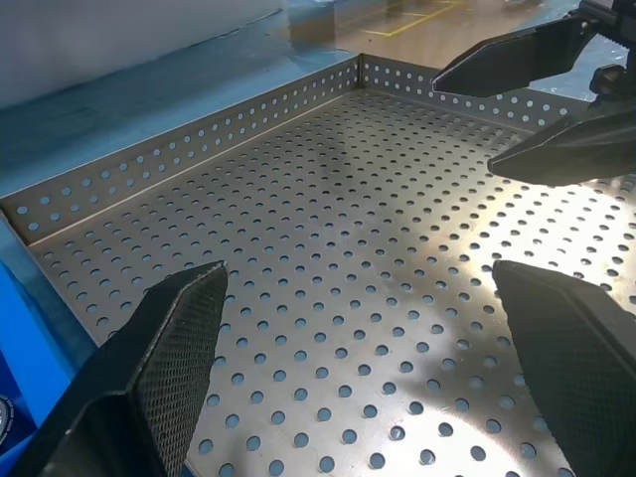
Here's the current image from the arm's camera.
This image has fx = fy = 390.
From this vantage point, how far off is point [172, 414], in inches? 3 in
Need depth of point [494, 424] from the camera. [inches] 7 in
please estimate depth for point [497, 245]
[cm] 26 cm
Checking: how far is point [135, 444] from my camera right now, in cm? 6 cm
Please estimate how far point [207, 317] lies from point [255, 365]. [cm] 13 cm
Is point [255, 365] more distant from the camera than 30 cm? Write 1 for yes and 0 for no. 0
